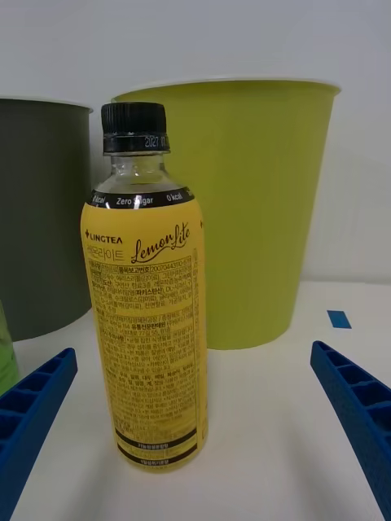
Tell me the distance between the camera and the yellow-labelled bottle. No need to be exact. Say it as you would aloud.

one hundred forty-nine millimetres

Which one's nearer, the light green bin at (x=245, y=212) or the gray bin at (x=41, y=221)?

the light green bin

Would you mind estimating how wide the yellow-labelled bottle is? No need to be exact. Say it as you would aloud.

fifty-nine millimetres

